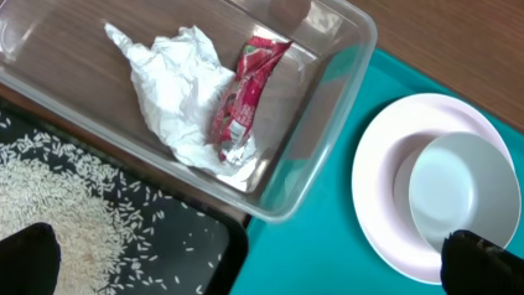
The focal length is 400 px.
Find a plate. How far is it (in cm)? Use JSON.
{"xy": [426, 115], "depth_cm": 42.0}
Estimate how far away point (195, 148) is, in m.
0.349
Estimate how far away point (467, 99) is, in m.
0.453
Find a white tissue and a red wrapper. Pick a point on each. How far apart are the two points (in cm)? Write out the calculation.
White tissue: pixel (181, 78), depth ≈ 34.6 cm
Red wrapper: pixel (264, 51), depth ≈ 39.2 cm
Difference across the image ≈ 7.8 cm
Depth difference = 39.2 - 34.6 = 4.6 cm
Total distance = √(difference across the image² + depth difference²) = √(7.8² + 4.6²) = 9.1 cm
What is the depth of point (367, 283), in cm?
39.4
